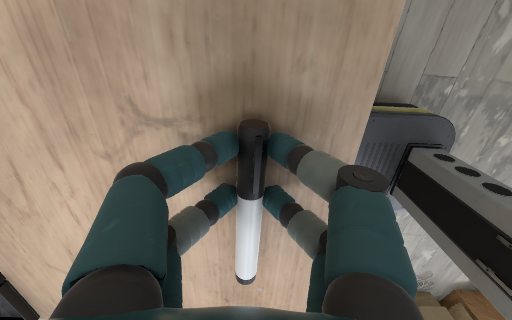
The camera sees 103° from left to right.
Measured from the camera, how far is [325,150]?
0.135 m

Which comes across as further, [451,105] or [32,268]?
[451,105]

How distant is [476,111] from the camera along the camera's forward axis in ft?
3.050

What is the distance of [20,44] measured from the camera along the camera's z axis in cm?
10.6

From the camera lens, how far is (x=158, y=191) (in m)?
0.068

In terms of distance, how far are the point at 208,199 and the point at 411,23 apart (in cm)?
103.8

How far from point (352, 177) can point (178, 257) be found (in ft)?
0.262

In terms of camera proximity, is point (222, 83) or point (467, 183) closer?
point (222, 83)

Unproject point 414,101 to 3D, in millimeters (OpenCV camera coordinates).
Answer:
(699, -258, 908)

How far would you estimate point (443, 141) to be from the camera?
733mm

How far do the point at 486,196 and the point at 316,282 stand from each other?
2.207 ft

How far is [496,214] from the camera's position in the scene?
18.59 inches

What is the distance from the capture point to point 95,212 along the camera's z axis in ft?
0.528

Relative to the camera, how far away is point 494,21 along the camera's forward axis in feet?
2.515

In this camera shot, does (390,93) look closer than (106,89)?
No

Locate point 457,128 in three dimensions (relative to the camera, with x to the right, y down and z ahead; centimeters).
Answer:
(94.8, -14.8, 96.9)

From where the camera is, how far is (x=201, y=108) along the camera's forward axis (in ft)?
0.398

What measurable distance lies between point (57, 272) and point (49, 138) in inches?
5.95

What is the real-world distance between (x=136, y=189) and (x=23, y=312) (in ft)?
0.996

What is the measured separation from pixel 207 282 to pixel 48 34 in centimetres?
21.9

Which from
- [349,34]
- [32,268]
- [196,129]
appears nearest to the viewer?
[349,34]

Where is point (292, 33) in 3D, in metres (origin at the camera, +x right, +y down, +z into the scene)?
(0.018, -0.063, 0.103)

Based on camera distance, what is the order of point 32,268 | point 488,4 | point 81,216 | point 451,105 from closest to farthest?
1. point 81,216
2. point 32,268
3. point 488,4
4. point 451,105
